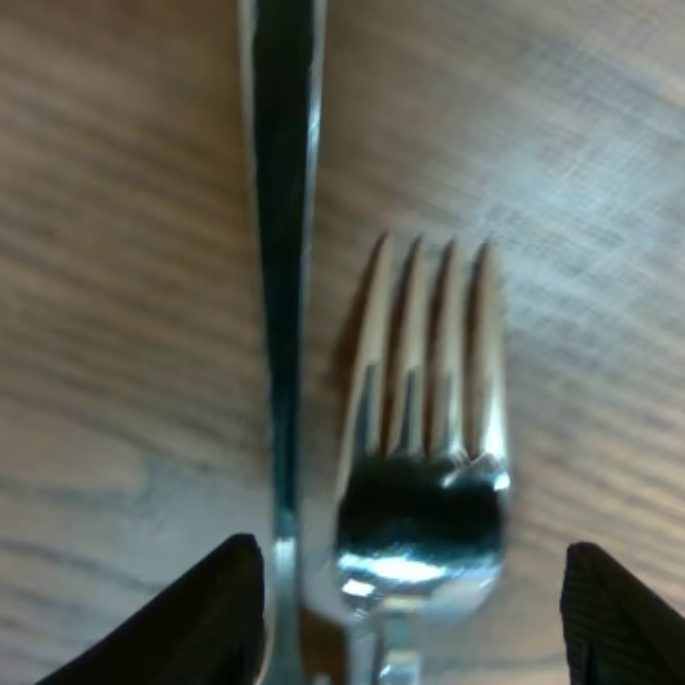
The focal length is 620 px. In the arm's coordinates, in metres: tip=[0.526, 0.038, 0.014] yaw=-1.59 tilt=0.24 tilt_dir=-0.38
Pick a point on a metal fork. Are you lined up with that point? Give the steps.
Metal fork: pixel (425, 476)
Spot straight below the gripper: (405, 521)
Error right in the image: about 0.004 m
Error up in the image: about 0.007 m
Image right, in the arm's axes = (cos(yaw), sin(yaw)) = (cos(-1.59), sin(-1.59)) = (-0.019, -1.000)
Image up, in the arm's axes = (-sin(yaw), cos(yaw)) = (1.000, -0.019)
Move = error right * image right + error up * image up = 0.004 * (-0.019, -1.000) + 0.007 * (1.000, -0.019) = (0.007, -0.004) m
New position = tip + move = (0.526, 0.038) + (0.007, -0.004) = (0.533, 0.034) m
Length of the move = sqrt(0.007^2 + (-0.004)^2) = 0.008 m
Lined up (within 0.02 m)? 0.008 < 0.02, so yes
